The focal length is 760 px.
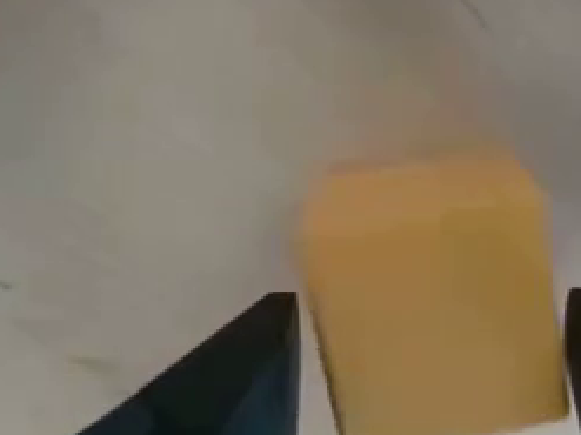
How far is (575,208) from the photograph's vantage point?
11.5 cm

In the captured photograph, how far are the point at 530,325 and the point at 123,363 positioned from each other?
2.59 inches

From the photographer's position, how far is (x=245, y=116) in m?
0.116

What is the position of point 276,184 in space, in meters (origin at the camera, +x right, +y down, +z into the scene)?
(-0.002, -0.005, 0.118)

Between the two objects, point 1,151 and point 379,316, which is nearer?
point 379,316

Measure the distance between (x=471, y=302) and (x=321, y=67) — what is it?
0.041 metres

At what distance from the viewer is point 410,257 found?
0.096 meters

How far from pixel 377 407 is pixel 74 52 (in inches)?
2.64

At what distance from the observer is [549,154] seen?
0.372 ft

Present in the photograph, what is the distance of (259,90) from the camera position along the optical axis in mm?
114

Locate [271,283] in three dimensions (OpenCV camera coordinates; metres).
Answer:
(-0.003, 0.010, 0.122)

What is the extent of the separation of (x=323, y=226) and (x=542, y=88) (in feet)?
0.135

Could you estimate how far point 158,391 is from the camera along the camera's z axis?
0.076 metres

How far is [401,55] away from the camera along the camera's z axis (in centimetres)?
11.2

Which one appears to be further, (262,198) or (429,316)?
(262,198)

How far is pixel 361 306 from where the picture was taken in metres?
0.098

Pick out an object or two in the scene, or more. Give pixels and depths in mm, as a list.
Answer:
- small tan block [433, 295]: 97 mm

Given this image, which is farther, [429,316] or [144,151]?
[144,151]
